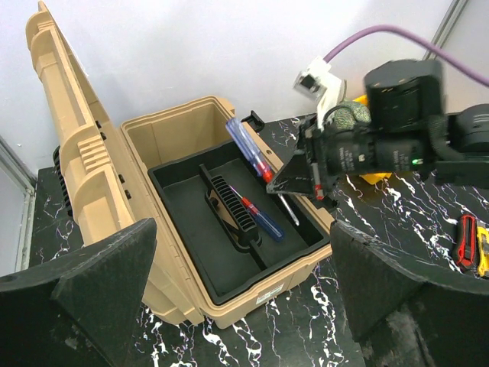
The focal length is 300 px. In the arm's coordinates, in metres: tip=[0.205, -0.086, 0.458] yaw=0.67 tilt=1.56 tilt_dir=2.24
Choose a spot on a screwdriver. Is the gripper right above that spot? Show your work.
Screwdriver: pixel (272, 228)
Spot straight below the gripper: below the picture
Offset right in the picture: about 0.058 m
Offset up in the picture: about 0.190 m
Picture right, in the arm's axes = (cos(yaw), sin(yaw)) = (cos(0.67), sin(0.67)) = (0.784, 0.621)
Picture up, in the arm's axes = (-sin(yaw), cos(yaw)) = (-0.621, 0.784)
Move = offset right * picture right + offset up * picture up = 0.058 * (0.784, 0.621) + 0.190 * (-0.621, 0.784) = (-0.073, 0.185) m
New position = tip + move = (0.205, -0.086) + (-0.073, 0.185) = (0.132, 0.099) m
Length of the move = sqrt((-0.073)^2 + 0.185^2) = 0.199 m
Lined up (within 0.02 m)? 0.199 >= 0.02, so no
